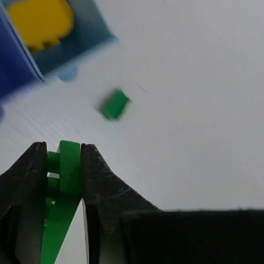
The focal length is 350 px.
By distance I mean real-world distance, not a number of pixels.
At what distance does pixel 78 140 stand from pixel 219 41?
22.1 centimetres

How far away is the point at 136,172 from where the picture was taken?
15.04 inches

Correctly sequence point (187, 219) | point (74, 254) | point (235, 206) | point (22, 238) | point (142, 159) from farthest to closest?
point (235, 206)
point (142, 159)
point (74, 254)
point (22, 238)
point (187, 219)

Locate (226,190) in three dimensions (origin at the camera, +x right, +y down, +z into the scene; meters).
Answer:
(0.111, 0.070, 0.448)

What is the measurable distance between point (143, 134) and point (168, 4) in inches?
5.97

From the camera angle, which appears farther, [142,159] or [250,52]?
[250,52]

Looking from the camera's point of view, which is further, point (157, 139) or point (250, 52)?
point (250, 52)

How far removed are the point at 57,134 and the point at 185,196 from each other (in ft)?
0.556

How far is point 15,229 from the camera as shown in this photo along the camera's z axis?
6.9cm

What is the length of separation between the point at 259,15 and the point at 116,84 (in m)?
0.239

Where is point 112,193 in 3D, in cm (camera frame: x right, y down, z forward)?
(-0.5, 1.6, 9.1)

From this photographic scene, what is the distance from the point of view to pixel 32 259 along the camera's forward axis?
94 mm

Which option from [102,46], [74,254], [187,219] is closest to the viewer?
[187,219]

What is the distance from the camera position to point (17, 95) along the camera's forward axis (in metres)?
0.241

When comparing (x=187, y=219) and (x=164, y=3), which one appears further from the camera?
(x=164, y=3)

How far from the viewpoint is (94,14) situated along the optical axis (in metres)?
0.287

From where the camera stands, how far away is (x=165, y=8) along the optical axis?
40.3cm

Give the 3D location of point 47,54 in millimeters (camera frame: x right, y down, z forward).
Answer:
(-79, -72, 319)

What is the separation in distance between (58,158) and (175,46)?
0.298 m

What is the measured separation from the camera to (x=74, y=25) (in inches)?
12.51

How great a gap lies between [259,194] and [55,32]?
331 millimetres

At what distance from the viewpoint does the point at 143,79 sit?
38.7cm

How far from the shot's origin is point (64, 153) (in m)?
0.144
